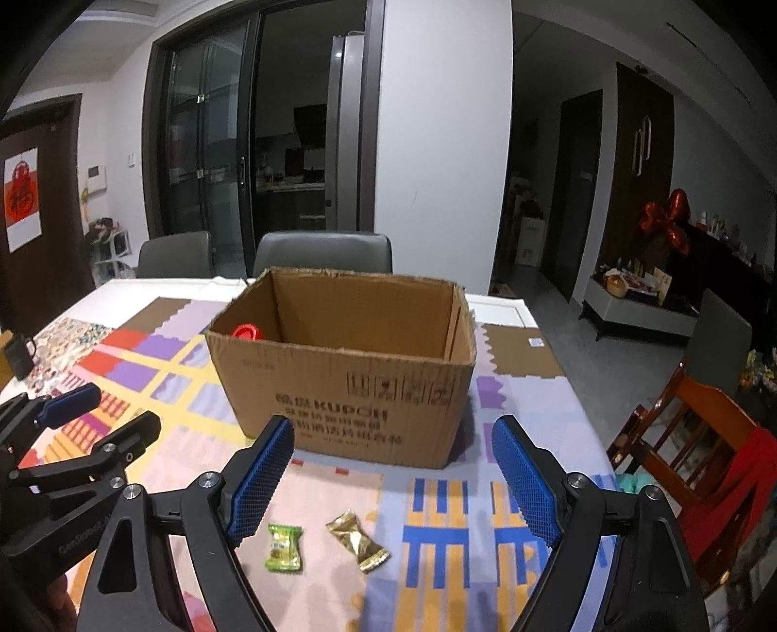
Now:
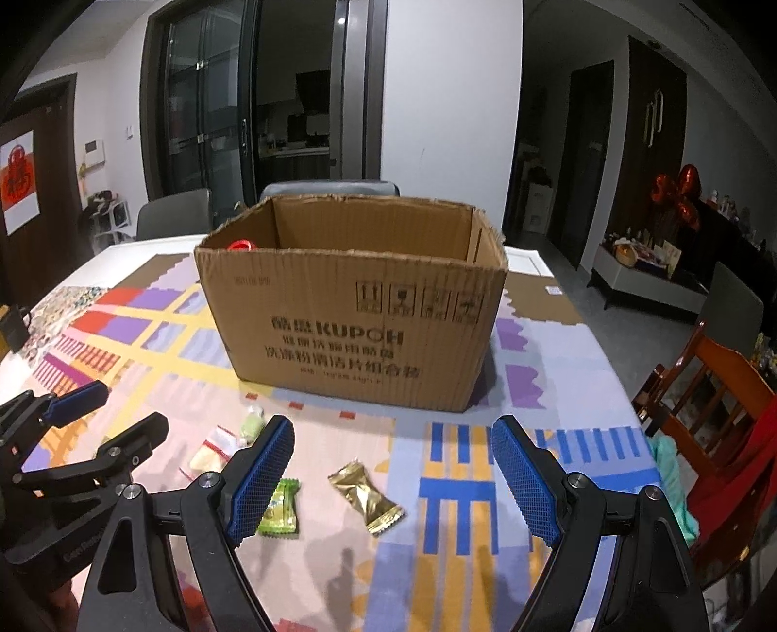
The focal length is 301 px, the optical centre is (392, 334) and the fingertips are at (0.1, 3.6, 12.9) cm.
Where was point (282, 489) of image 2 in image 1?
[288, 533]
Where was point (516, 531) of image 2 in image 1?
[484, 569]
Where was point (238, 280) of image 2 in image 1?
[245, 362]
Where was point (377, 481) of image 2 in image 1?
[367, 528]
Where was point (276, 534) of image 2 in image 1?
[283, 570]
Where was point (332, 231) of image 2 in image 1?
[327, 306]
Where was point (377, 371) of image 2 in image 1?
[366, 438]
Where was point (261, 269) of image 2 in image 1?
[266, 357]
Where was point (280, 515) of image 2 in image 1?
[286, 556]
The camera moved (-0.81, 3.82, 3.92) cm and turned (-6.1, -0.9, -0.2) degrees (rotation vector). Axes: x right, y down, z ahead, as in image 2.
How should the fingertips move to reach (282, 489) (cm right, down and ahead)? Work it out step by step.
Same point in image 1: (288, 533)
Lens distortion: too large to triangulate
Depth by eye ≈ 18.8 cm
Right of the camera ≈ -8.1 cm
Down from the camera ≈ 11.2 cm
Offset = (right, down, depth) - fingertips = (-8.1, 11.2, 18.8) - (0.1, 3.6, 12.9) = (-8.2, 7.6, 5.9) cm
Between the fingers? no
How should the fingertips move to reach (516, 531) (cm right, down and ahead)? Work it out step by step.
Same point in image 1: (484, 569)
Lens distortion: noticeable, but triangulation still works here
Corrected for the turn = (484, 569) rotated by (6.1, 0.9, 0.2) degrees = (482, 522)
Parallax in x = 482 - 516 = -34 px
Pixels from centre = 482 - 392 = 90 px
Depth = (focal length × move right - pixels from centre × move ahead) / parallax = (301 × (-0.81) - 90 × 3.92) / (-34) = (-243.81 - 352.8) / (-34) = -596.61 / (-34) = 17.5 cm
Right of the camera ≈ 9.2 cm
Down from the camera ≈ 14.6 cm
Offset = (right, down, depth) - fingertips = (9.2, 14.6, 17.5) - (0.1, 3.6, 12.9) = (9.1, 11.0, 4.6) cm
Between the fingers? no
